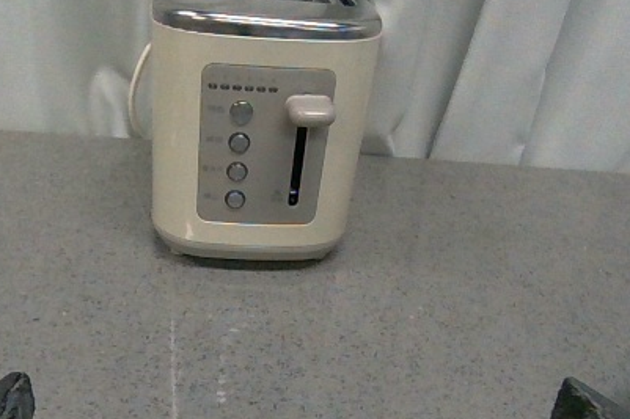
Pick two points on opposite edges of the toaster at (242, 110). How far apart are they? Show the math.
Actual span ≈ 14.4 cm
Endpoints: (152, 106), (364, 116)
Apparent span = sqrt((364 - 152)^2 + (116 - 106)^2) = 212 px
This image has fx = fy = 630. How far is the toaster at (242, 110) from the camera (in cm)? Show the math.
Distance from the camera = focal length * actual span / apparent span = 630 * 14.4 / 212 = 42.8 cm
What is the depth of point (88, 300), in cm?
44.5
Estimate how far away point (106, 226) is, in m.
0.534
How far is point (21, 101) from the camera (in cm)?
68.5
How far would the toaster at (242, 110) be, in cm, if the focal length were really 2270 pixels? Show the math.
Distance from the camera = focal length * actual span / apparent span = 2270 * 14.4 / 212 = 154.2 cm
